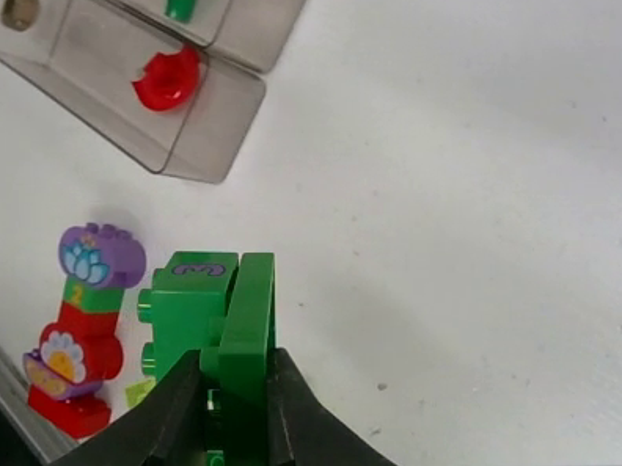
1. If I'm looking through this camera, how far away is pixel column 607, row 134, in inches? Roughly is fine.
12 inches
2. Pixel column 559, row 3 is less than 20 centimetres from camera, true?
Nope
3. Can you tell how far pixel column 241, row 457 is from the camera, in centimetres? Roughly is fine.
12 centimetres
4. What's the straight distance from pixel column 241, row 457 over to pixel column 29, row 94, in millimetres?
497 millimetres
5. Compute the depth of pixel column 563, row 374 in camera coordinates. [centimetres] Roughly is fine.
31 centimetres
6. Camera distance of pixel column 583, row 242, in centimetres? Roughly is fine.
31 centimetres
